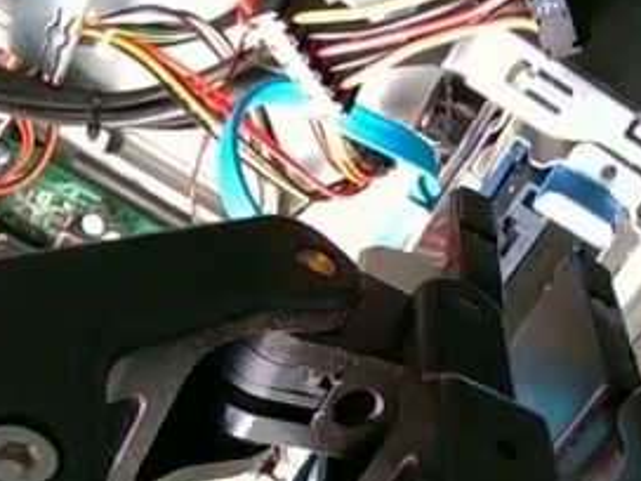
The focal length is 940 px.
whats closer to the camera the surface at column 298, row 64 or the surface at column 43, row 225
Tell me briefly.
The surface at column 298, row 64, it seems.
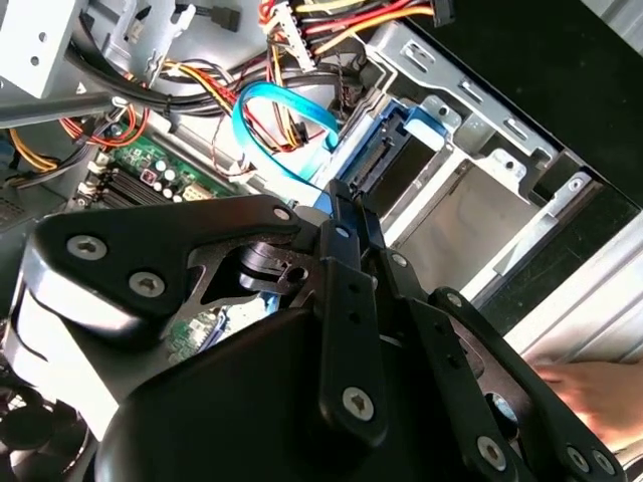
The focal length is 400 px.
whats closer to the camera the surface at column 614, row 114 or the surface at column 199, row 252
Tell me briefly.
The surface at column 199, row 252, it seems.
